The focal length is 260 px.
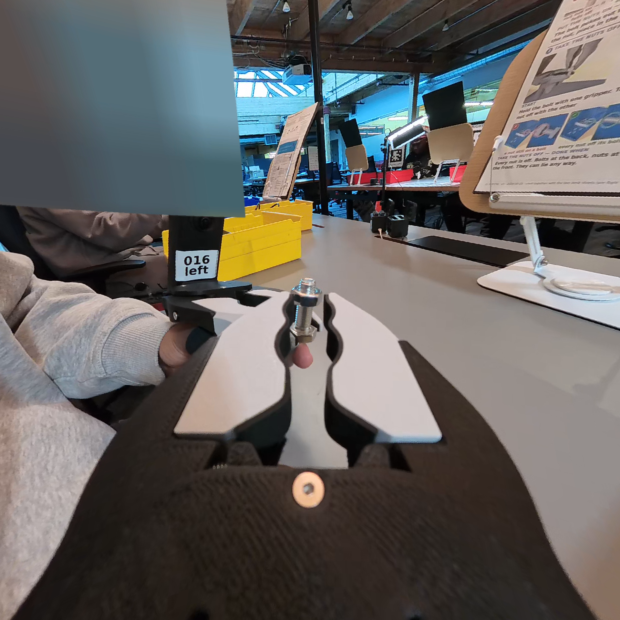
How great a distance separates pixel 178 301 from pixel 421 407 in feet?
0.608

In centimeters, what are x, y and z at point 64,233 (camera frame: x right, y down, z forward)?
(-81.2, -25.3, 85.9)

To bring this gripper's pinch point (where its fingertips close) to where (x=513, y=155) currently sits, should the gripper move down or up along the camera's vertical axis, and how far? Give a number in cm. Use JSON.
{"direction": "up", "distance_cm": 20.4}

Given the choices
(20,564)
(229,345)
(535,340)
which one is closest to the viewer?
(229,345)

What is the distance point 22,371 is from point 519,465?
0.421 meters

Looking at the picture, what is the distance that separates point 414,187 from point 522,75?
184.5cm

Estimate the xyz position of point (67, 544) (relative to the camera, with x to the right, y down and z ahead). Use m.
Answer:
(-0.043, 0.041, 0.046)

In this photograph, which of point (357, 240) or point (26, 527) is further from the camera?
point (357, 240)

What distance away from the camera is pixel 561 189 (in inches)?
12.20

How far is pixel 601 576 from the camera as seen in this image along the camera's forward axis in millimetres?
136

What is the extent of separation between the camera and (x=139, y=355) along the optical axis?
251 mm

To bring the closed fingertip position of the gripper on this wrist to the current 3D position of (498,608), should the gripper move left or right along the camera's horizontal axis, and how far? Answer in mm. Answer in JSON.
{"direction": "right", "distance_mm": 28}

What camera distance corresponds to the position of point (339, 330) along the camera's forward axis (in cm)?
10.1

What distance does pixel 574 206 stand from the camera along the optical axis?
29.4cm

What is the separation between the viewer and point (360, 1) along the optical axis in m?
4.541

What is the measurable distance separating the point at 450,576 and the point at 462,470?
0.022 metres

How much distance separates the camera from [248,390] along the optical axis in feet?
0.248

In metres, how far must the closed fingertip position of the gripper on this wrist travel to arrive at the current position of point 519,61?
0.502

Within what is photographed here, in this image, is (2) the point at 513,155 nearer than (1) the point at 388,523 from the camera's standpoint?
No

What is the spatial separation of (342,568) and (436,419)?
0.041 meters

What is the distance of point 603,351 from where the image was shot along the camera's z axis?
10.94 inches

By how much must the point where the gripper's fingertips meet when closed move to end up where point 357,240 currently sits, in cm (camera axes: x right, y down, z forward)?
(14.5, -20.5, 64.5)

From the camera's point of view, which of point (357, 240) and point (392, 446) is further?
point (357, 240)

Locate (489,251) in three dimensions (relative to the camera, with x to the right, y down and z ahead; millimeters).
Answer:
(400, -131, 581)

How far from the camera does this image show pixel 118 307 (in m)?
0.274

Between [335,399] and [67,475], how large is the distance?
265 mm

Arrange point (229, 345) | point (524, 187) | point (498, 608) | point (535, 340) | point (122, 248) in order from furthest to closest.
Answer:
point (122, 248), point (524, 187), point (535, 340), point (229, 345), point (498, 608)
